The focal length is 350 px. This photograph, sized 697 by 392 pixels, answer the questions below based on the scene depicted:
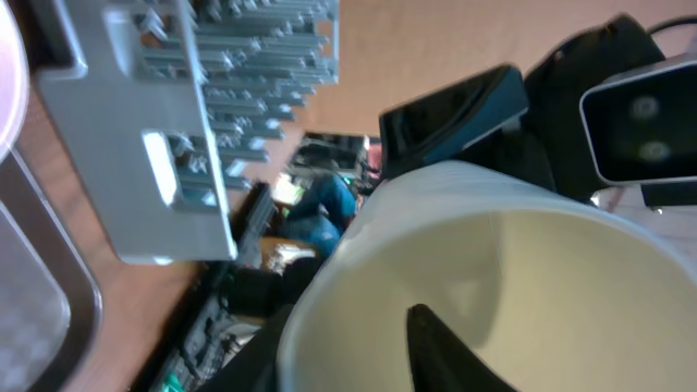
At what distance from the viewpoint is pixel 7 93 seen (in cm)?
15.1

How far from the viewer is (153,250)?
11.14 inches

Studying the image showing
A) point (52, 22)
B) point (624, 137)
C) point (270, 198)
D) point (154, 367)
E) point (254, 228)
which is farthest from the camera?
point (270, 198)

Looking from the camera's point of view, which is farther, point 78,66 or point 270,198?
point 270,198

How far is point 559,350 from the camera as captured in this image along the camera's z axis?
4.94 inches

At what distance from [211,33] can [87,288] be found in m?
0.273

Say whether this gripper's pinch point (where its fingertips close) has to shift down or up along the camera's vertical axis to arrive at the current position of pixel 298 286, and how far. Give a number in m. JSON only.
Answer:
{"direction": "down", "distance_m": 0.071}

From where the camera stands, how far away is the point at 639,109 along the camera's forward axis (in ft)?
0.448

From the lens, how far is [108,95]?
0.210 metres

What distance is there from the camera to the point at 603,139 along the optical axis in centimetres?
14.9

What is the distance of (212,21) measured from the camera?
0.380 m

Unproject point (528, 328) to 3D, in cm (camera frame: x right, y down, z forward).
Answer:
(6.6, 4.9, 13.0)

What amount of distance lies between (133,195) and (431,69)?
0.706 metres

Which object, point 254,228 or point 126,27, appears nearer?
point 126,27

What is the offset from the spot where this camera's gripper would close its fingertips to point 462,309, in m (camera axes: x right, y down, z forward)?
(0.044, 0.011, 0.043)

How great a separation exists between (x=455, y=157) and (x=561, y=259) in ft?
0.243

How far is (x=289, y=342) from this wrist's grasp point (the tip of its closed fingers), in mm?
22

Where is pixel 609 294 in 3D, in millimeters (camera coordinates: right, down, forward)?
(81, 31, 110)

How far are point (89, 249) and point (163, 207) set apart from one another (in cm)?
6.7

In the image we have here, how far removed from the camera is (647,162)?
0.141 metres

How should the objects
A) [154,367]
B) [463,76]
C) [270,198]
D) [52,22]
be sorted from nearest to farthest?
[52,22], [154,367], [270,198], [463,76]

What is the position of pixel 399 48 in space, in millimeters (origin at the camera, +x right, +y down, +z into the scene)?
(106, -328, 782)

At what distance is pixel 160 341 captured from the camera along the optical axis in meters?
0.360

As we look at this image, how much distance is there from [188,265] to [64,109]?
0.744 feet

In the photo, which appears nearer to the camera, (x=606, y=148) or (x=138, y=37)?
(x=606, y=148)

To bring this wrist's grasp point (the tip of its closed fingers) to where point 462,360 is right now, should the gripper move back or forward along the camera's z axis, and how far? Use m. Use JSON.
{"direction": "back", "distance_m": 0.031}
